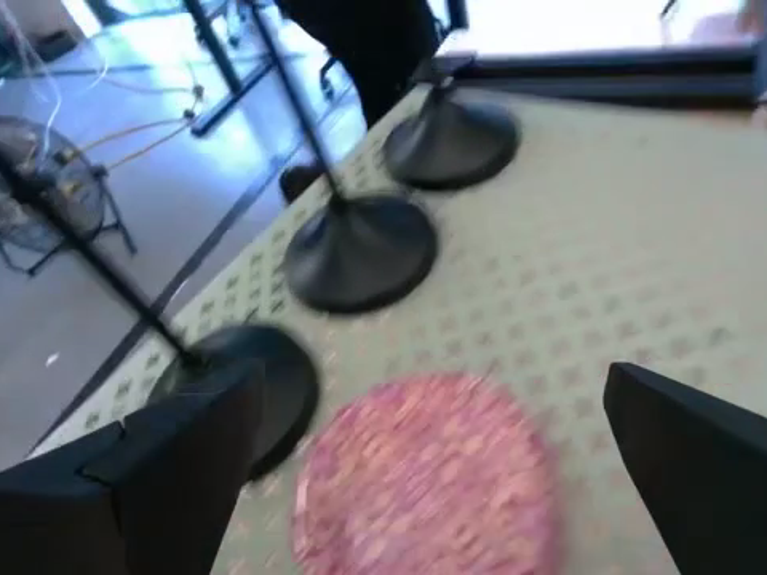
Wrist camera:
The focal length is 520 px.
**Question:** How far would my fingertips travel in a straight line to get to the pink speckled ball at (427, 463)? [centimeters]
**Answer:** 2.0 cm.

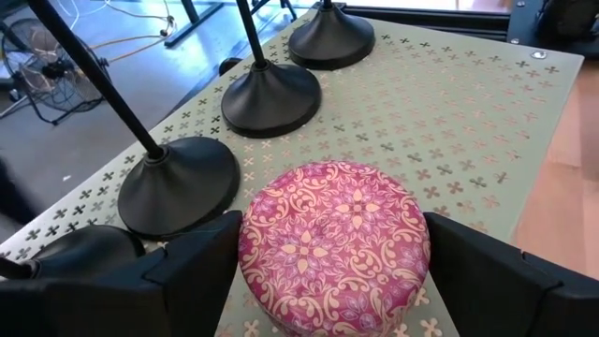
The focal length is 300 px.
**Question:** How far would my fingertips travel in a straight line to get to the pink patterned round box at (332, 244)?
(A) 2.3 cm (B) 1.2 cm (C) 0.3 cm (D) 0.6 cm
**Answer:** A

